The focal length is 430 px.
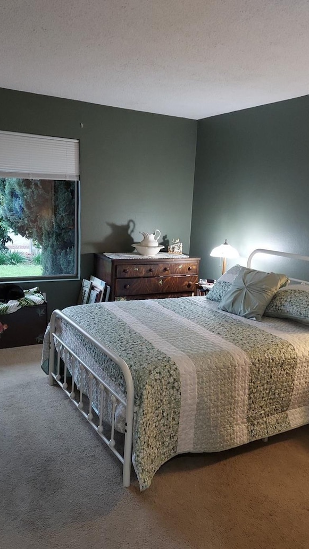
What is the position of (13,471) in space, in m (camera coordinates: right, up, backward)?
(-0.77, -1.07, -2.34)

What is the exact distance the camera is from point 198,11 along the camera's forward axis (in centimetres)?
212

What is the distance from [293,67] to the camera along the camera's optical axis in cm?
288

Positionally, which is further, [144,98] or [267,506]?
[144,98]

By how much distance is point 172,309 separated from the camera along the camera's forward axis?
342cm

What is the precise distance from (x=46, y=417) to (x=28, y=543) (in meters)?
1.07

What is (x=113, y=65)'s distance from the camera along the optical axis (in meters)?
3.07

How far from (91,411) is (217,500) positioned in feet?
2.99

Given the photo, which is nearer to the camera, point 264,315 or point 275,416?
point 275,416

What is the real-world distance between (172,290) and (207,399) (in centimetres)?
238

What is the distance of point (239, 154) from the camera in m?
4.42

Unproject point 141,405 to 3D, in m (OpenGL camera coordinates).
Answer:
(-0.07, -0.66, -2.15)

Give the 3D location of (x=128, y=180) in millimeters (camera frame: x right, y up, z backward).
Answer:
(-289, 1040, -4817)

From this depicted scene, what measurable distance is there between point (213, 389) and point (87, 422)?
980 mm

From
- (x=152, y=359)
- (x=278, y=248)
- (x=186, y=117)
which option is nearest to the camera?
(x=152, y=359)

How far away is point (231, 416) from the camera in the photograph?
2446mm

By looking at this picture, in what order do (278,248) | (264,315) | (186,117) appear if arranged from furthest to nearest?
(186,117) → (278,248) → (264,315)

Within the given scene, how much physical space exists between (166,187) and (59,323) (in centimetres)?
247

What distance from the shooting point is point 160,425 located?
2226 millimetres

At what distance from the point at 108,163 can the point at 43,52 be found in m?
1.85

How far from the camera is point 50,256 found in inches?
184

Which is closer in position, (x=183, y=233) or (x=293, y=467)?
(x=293, y=467)

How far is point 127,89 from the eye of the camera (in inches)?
149
